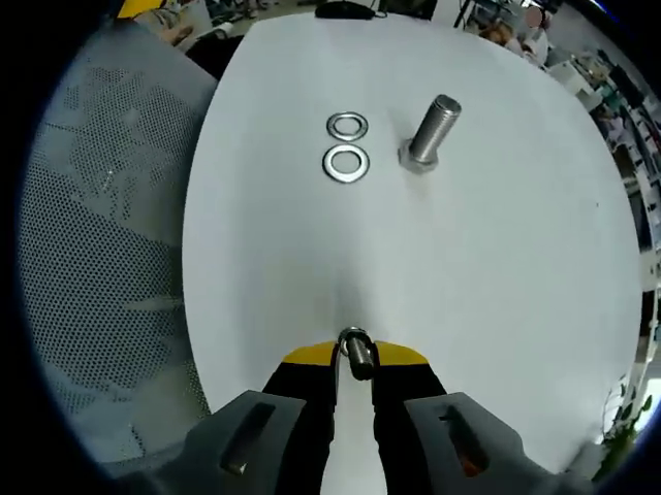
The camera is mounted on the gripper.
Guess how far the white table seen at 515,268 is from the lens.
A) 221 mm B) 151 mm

B

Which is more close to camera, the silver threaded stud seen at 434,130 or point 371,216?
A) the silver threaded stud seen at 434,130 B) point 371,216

A

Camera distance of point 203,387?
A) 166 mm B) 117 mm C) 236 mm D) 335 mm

B

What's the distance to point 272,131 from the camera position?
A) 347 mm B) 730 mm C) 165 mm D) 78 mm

C

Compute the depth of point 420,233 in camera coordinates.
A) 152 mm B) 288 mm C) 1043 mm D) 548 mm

A

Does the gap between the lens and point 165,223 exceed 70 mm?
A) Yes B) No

A

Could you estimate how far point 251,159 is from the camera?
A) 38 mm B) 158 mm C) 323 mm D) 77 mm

B

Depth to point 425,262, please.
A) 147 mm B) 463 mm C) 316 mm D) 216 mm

A

